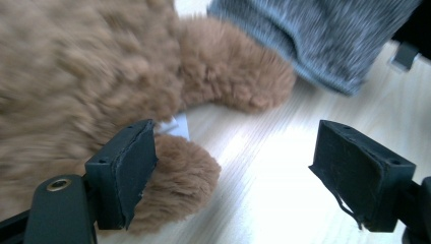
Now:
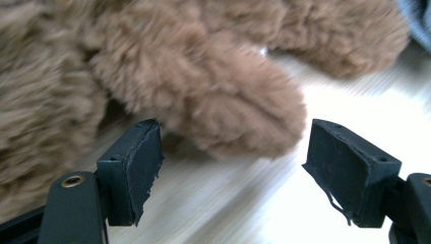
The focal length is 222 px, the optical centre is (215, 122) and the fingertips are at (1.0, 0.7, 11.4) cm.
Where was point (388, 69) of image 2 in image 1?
[290, 100]
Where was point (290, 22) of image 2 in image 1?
[191, 86]
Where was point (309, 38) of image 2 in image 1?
[214, 91]
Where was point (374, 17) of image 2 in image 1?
[262, 66]
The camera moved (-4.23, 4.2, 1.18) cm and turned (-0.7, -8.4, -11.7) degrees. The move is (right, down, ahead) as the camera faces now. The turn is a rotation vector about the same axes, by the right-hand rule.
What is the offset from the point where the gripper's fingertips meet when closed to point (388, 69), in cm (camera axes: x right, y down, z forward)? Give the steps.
In image 1: (290, 100)
Lens distortion: small
With the camera's turn undone = (290, 100) rotated by (0.7, 8.4, 11.7) degrees = (332, 116)
Disparity in x = 332 − 388 = -56 px
Pixels from centre = 332 − 215 = 117 px
Depth = (focal length × move right − pixels from centre × move ahead) / disparity = (222 × (-4.23) − 117 × 1.18) / (-56) = (-939.06 − 138.06) / (-56) = -1077.12 / (-56) = 19.2 cm
Right of the camera ≈ 15.2 cm
Down from the camera ≈ -4.6 cm
Offset = (right, down, depth) − fingertips = (15.2, -4.6, 19.2) − (1.0, 0.7, 11.4) = (14.2, -5.3, 7.8) cm
Would closing now pinch that exact spot? no
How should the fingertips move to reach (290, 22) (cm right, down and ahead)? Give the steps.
In image 1: (191, 86)
Lens distortion: small
With the camera's turn undone = (191, 86) rotated by (0.7, 8.4, 11.7) degrees = (231, 83)
Disparity in y = 83 − 22 = 61 px
Pixels from centre = 83 − 122 = -39 px
Depth = (focal length × move down − pixels from centre × move ahead) / disparity = (222 × 4.2 − (-39) × 1.18) / 61 = (932.4 − (-46.02)) / 61 = 978.42 / 61 = 16.0 cm
Right of the camera = (x − centre x) × depth / focal length = (290 − 215) × 16.0 / 222 = 5.4 cm
Down from the camera = (y − centre y) × depth / focal length = (22 − 122) × 16.0 / 222 = -7.2 cm
Offset = (right, down, depth) − fingertips = (5.4, -7.2, 16.0) − (1.0, 0.7, 11.4) = (4.4, -7.9, 4.6) cm
Would closing now pinch that exact spot? no
